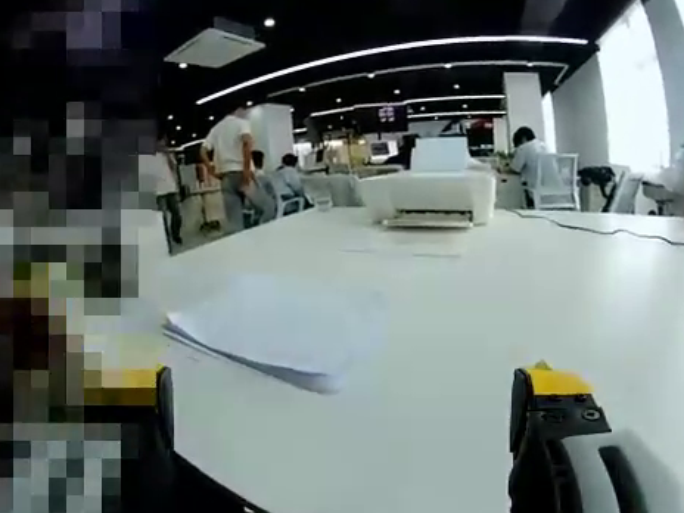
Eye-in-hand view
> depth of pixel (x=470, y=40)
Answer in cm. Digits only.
311.5
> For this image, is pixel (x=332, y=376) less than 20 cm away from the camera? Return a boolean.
False
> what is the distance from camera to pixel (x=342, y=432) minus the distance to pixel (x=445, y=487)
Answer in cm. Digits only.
6.6
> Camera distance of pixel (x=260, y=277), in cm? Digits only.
59.6
